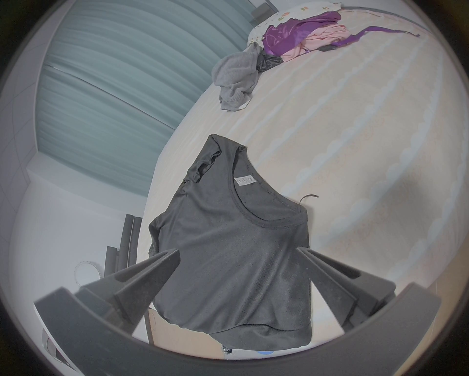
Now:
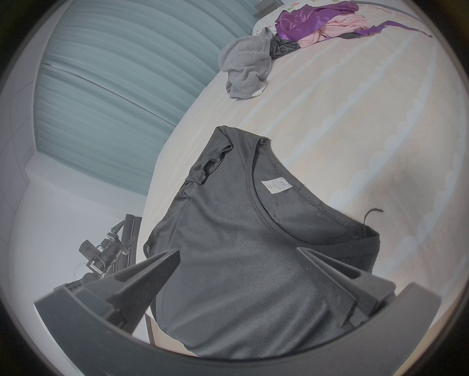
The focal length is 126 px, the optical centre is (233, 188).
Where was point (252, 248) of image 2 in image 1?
[229, 226]
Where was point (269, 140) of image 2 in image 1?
[246, 148]
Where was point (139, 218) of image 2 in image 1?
[139, 218]
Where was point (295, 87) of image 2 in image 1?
[271, 102]
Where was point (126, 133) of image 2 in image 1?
[126, 135]
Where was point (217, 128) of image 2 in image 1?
[210, 135]
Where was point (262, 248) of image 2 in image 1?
[236, 225]
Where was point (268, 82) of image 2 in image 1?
[252, 96]
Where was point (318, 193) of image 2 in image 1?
[274, 186]
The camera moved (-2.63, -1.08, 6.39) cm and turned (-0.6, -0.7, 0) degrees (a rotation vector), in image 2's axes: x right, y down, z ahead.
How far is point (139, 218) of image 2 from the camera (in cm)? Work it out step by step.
Same point in image 1: (139, 218)
Lens distortion: too large to triangulate
Estimated depth ≈ 194.9 cm
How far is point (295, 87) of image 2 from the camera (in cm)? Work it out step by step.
Same point in image 1: (271, 102)
Lens distortion: too large to triangulate
Estimated depth ≈ 18.0 cm
